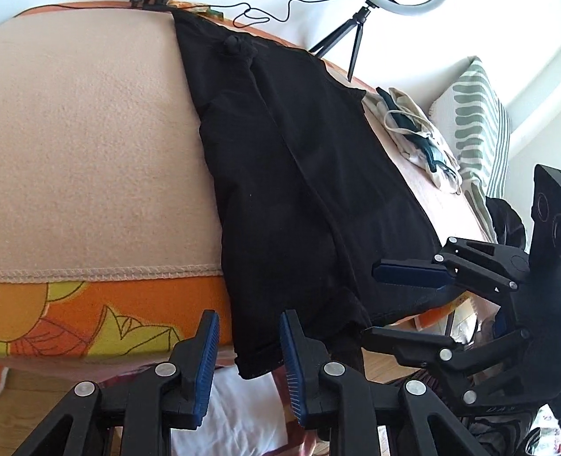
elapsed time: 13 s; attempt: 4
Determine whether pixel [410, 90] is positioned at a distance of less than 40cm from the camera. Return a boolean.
False
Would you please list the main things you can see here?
Black cloth, covered table, robot grippers, tripod, striped cushion, bag, cables
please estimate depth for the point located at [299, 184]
20.4cm
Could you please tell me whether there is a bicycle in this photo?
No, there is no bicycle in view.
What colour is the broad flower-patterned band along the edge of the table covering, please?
Mostly orange
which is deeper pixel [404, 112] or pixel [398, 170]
Pixel [404, 112]
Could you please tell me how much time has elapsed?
The elapsed time is 13 seconds.
